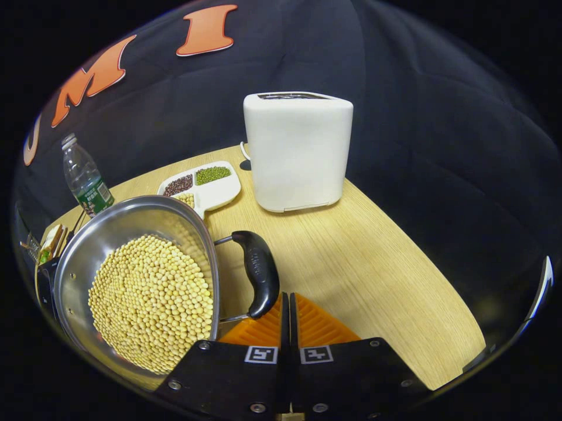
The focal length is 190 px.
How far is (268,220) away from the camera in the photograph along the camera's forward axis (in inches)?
9.27

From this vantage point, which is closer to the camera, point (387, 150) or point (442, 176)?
point (442, 176)

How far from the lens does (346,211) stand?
239 mm

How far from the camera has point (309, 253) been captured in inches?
7.61

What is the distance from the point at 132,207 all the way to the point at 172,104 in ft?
1.185

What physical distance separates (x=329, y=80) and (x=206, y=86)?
0.368 meters

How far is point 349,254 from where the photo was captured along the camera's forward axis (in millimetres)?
187

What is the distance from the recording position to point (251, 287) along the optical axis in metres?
0.166

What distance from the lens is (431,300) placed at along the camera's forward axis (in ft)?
0.412

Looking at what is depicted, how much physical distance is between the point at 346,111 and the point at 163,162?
1.669ft

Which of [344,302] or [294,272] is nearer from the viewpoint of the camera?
[344,302]

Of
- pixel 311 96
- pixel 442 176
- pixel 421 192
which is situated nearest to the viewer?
pixel 311 96

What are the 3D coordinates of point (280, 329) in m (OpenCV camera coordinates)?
(-0.001, 0.077, 0.086)

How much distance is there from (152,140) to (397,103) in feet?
2.392

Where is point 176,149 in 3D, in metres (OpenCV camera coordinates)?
(-0.297, -0.198, 0.446)

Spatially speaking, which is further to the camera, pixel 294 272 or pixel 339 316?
pixel 294 272

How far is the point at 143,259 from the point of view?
189 millimetres

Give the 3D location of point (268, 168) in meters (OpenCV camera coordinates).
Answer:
(-0.013, -0.050, 0.188)

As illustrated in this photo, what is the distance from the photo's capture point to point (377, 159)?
56.5 cm

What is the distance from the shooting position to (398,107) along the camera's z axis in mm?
407

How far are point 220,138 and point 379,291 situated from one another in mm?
538

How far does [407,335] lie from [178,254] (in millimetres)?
266

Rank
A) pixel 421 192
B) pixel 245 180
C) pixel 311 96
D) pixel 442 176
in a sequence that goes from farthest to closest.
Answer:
pixel 421 192 > pixel 442 176 > pixel 245 180 > pixel 311 96
